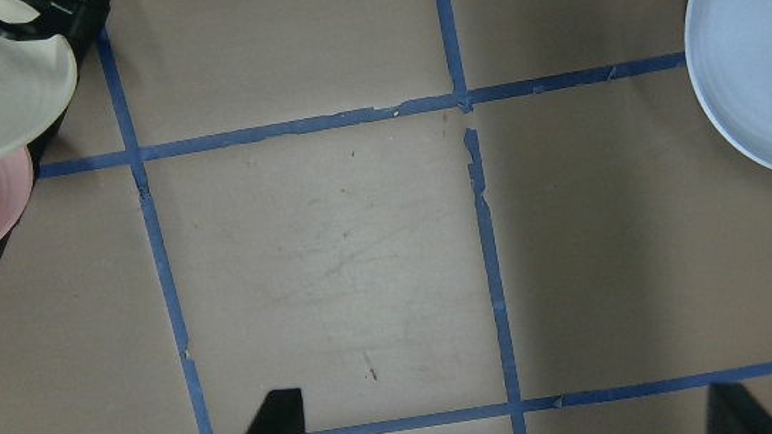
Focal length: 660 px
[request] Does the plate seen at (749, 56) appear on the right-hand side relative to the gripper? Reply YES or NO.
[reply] YES
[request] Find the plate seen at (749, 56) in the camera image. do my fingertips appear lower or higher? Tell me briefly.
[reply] In the camera image, the fingertips appear lower than the plate seen at (749, 56).
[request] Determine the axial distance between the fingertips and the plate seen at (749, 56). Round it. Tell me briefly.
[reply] Still 0.31m.
